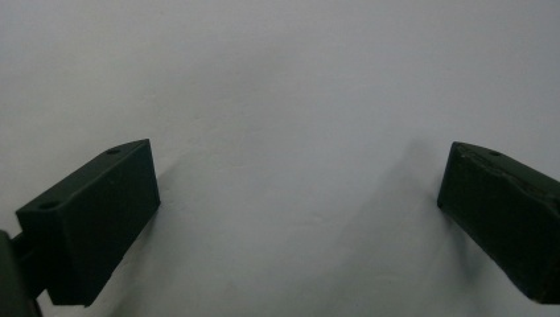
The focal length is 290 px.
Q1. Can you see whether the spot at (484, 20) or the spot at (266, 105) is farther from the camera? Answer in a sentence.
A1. Ranking the spot at (484, 20) and the spot at (266, 105) by depth, the farther comes out as the spot at (484, 20).

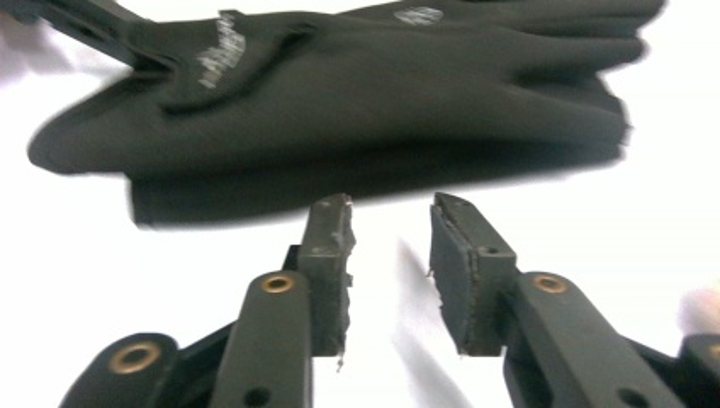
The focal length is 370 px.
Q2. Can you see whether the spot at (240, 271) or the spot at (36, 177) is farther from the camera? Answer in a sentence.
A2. Ranking the spot at (240, 271) and the spot at (36, 177) by depth, the farther comes out as the spot at (36, 177).

